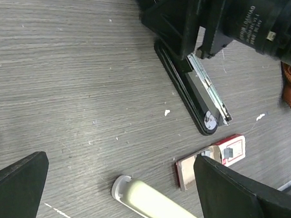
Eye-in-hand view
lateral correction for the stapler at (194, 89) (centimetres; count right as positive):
9.1
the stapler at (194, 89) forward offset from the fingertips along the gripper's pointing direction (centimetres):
16.0
